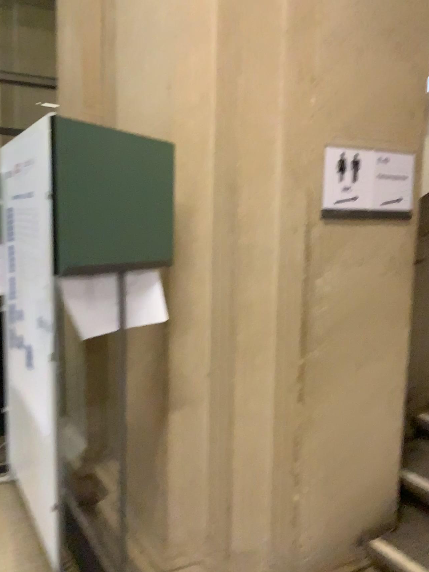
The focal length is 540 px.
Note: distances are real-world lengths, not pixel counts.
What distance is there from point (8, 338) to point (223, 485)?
1.55 meters

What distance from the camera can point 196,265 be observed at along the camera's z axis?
2001 millimetres

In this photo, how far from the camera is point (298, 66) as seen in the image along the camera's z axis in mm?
1807

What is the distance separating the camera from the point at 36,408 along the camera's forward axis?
2241 millimetres

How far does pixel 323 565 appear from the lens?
2034 millimetres

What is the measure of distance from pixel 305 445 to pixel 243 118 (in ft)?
3.85

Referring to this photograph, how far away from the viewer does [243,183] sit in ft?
6.07

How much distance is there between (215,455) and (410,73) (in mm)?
1596

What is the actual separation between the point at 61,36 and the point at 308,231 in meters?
1.95

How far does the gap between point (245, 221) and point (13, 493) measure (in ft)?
7.27

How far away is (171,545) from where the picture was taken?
6.76 ft

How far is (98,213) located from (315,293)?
80 centimetres

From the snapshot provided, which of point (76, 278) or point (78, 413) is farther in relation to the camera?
point (78, 413)

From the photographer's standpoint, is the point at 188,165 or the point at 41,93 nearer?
the point at 188,165

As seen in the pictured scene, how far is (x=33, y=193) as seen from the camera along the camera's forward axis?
217cm

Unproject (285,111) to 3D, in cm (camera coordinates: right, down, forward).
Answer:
(25, -60, 186)

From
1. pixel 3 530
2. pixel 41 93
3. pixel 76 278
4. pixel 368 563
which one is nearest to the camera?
pixel 76 278

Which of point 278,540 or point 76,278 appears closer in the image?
point 76,278

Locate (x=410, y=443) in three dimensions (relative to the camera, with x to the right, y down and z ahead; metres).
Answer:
(0.99, 0.80, 2.70)

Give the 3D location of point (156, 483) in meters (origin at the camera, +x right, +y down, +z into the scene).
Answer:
(-0.23, 0.76, 2.05)

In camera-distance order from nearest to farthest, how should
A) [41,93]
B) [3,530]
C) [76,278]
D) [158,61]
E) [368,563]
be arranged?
[76,278], [158,61], [368,563], [3,530], [41,93]

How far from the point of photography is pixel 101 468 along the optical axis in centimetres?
290

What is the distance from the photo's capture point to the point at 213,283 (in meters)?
1.97
